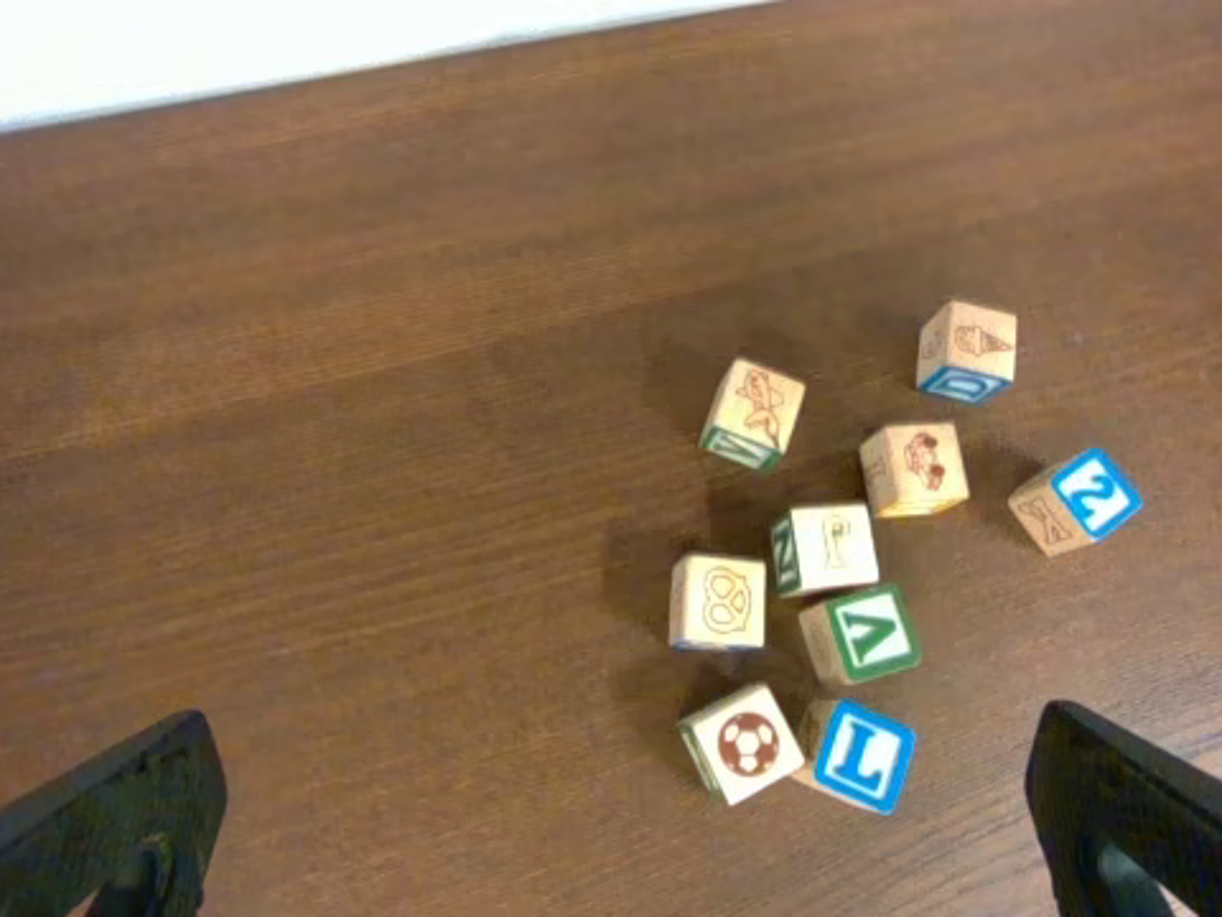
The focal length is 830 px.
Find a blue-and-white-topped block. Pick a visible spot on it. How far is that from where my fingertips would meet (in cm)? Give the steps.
Where the fingertips would meet: pixel (623, 754), depth ~ 9.5 cm
Blue-and-white-topped block: pixel (859, 747), depth ~ 28.6 cm
Ahead = object depth - fingertip depth = 28.6 - 9.5 = 19.1 cm
Right of the fingertips ~ 8.0 cm
Down from the fingertips ~ 6.6 cm
Straight-line distance = sqrt(ahead**2 + right**2 + down**2) = sqrt(19.1**2 + 8.0**2 + 6.6**2) = 21.7 cm
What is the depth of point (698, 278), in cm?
37.1
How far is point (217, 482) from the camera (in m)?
0.318
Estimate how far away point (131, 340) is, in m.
0.330
